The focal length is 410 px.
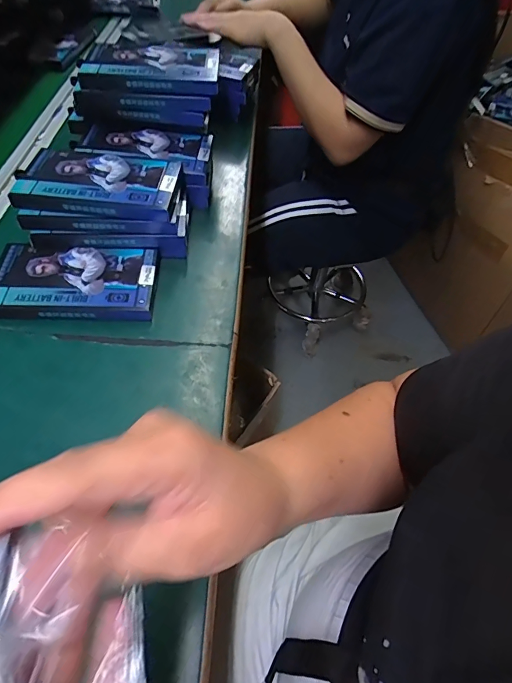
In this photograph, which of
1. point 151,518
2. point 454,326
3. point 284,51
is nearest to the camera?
point 151,518

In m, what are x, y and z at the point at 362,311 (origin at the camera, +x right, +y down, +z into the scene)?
(0.339, -0.097, 1.308)

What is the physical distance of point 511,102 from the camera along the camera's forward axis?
117.6 centimetres

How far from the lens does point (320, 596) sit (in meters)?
0.337

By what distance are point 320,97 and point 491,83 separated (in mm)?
966

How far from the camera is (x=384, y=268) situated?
155.4 cm

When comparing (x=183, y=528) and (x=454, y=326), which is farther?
(x=454, y=326)

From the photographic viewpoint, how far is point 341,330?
134.5cm

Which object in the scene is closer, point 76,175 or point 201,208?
point 76,175

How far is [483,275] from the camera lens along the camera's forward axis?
3.536ft

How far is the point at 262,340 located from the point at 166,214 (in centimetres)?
88.0

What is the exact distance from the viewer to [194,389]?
0.380m

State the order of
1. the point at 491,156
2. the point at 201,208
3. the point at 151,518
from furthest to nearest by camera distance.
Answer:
the point at 491,156 > the point at 201,208 > the point at 151,518

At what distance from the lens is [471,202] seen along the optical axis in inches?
39.51

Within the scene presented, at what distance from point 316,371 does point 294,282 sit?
36.4 centimetres

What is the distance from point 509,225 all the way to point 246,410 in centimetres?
76.0

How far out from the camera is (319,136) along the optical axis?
719 mm

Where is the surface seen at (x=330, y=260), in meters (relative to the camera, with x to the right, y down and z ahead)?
(0.181, -0.196, 0.993)

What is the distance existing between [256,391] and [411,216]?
21.05 inches

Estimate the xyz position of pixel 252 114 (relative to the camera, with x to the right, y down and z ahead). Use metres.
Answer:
(-0.005, -0.378, 0.685)

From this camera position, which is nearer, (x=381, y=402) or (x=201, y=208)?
(x=381, y=402)

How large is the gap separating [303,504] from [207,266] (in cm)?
32.5

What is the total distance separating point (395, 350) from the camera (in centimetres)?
132.4
